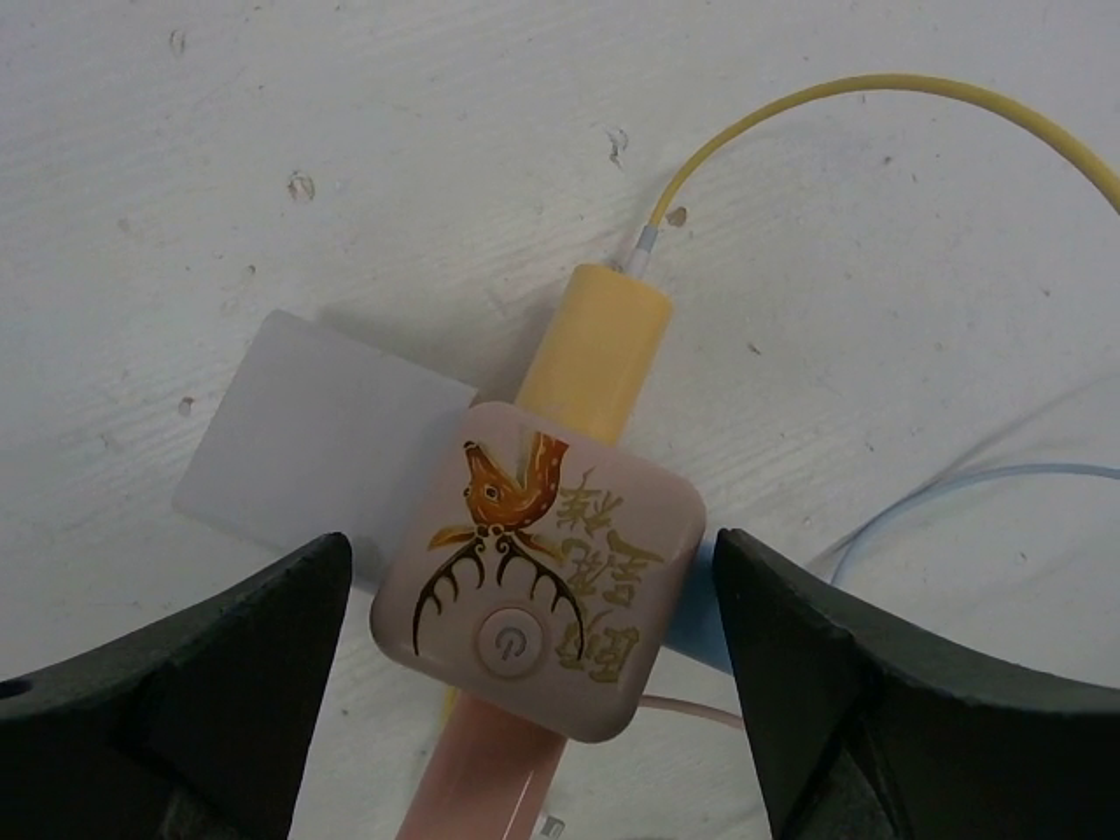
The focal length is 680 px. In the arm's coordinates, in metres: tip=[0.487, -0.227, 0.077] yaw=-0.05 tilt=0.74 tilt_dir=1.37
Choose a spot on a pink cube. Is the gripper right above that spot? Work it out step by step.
Pink cube: at (534, 571)
Going straight down, the gripper lands at: (533, 538)
Gap right in the picture ≈ -0.002 m
Gap up in the picture ≈ -0.003 m
Picture right, in the arm's axes = (cos(yaw), sin(yaw)) = (cos(-0.05), sin(-0.05)) = (0.999, -0.050)
Picture up, in the arm's axes = (-sin(yaw), cos(yaw)) = (0.050, 0.999)
Move = gap right × picture right + gap up × picture up = -0.002 × (0.999, -0.050) + (-0.003) × (0.050, 0.999) = (-0.002, -0.003) m
New position = tip + move = (0.487, -0.227) + (-0.002, -0.003) = (0.485, -0.230) m
Length of the move = √((-0.002)² + (-0.003)²) = 0.004 m
Lined up (within 0.02 m)? 0.004 < 0.02, so yes
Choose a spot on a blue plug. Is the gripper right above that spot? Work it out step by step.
Blue plug: at (692, 604)
Going straight down, the gripper lands at: (533, 538)
Gap right in the picture ≈ 0.034 m
Gap up in the picture ≈ -0.014 m
Picture right, in the arm's axes = (cos(yaw), sin(yaw)) = (cos(-0.05), sin(-0.05)) = (0.999, -0.050)
Picture up, in the arm's axes = (-sin(yaw), cos(yaw)) = (0.050, 0.999)
Move = gap right × picture right + gap up × picture up = 0.034 × (0.999, -0.050) + (-0.014) × (0.050, 0.999) = (0.033, -0.016) m
New position = tip + move = (0.487, -0.227) + (0.033, -0.016) = (0.520, -0.243) m
Length of the move = √(0.033² + (-0.016)²) = 0.037 m
Lined up (within 0.02 m)? 0.037 ≥ 0.02, so no
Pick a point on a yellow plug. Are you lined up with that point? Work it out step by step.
Yellow plug: at (599, 340)
Going straight down, the gripper lands at: (533, 538)
Gap right in the picture ≈ 0.016 m
Gap up in the picture ≈ 0.043 m
Picture right, in the arm's axes = (cos(yaw), sin(yaw)) = (cos(-0.05), sin(-0.05)) = (0.999, -0.050)
Picture up, in the arm's axes = (-sin(yaw), cos(yaw)) = (0.050, 0.999)
Move = gap right × picture right + gap up × picture up = 0.016 × (0.999, -0.050) + 0.043 × (0.050, 0.999) = (0.018, 0.042) m
New position = tip + move = (0.487, -0.227) + (0.018, 0.042) = (0.505, -0.185) m
Length of the move = √(0.018² + 0.042²) = 0.046 m
Lined up (within 0.02 m)? 0.046 ≥ 0.02, so no
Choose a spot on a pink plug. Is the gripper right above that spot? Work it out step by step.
Pink plug: at (482, 772)
Going straight down, the gripper lands at: (533, 538)
Gap right in the picture ≈ -0.013 m
Gap up in the picture ≈ -0.048 m
Picture right, in the arm's axes = (cos(yaw), sin(yaw)) = (cos(-0.05), sin(-0.05)) = (0.999, -0.050)
Picture up, in the arm's axes = (-sin(yaw), cos(yaw)) = (0.050, 0.999)
Move = gap right × picture right + gap up × picture up = -0.013 × (0.999, -0.050) + (-0.048) × (0.050, 0.999) = (-0.015, -0.047) m
New position = tip + move = (0.487, -0.227) + (-0.015, -0.047) = (0.472, -0.274) m
Length of the move = √((-0.015)² + (-0.047)²) = 0.049 m
Lined up (within 0.02 m)? 0.049 ≥ 0.02, so no
